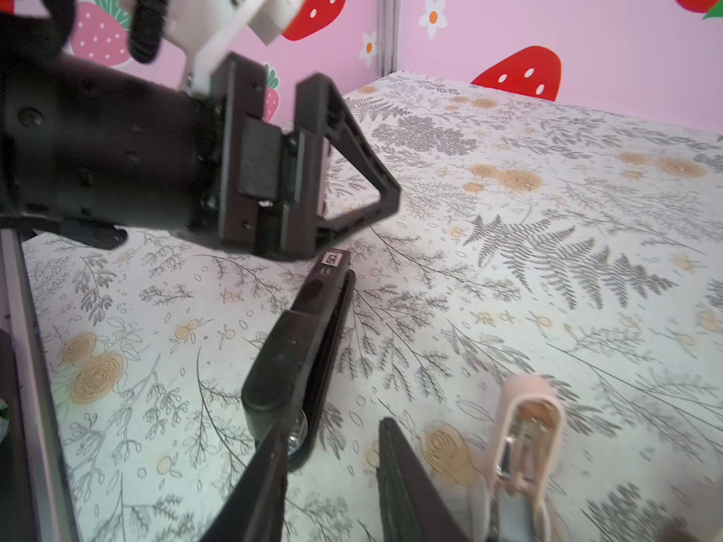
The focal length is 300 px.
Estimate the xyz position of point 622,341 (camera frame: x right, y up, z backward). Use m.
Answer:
(0.182, -0.046, -0.234)

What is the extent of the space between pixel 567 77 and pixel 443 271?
45.7 centimetres

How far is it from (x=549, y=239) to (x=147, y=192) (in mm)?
325

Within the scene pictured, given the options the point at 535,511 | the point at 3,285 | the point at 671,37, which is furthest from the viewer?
the point at 671,37

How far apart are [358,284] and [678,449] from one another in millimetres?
215

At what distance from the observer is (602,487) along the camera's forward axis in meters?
0.179

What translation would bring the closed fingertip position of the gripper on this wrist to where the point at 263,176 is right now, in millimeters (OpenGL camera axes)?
(-26, 81, -14)

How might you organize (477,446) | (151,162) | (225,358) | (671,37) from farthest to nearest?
(671,37), (225,358), (477,446), (151,162)

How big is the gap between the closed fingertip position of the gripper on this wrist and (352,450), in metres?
0.108

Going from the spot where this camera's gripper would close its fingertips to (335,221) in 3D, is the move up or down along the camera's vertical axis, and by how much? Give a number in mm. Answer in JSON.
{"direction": "up", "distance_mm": 69}

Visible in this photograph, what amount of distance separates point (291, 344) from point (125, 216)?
97mm

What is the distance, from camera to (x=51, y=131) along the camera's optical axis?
0.275 feet

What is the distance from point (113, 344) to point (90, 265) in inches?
4.80

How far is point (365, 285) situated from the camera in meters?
0.274

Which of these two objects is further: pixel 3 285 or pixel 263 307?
pixel 3 285

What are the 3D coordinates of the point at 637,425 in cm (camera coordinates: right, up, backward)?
(16.1, -8.5, -19.8)

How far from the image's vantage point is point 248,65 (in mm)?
100

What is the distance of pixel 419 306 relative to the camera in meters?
0.258

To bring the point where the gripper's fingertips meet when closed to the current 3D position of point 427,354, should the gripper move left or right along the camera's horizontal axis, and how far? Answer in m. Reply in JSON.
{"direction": "right", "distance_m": 0.057}

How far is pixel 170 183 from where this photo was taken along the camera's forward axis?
10.9cm

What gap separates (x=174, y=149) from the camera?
0.350 feet

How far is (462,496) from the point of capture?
0.573 ft

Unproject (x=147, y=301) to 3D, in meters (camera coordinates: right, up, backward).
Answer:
(-0.201, -0.026, -0.266)

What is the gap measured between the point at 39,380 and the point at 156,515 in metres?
0.153

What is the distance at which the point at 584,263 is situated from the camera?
0.931ft

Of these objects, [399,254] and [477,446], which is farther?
[399,254]
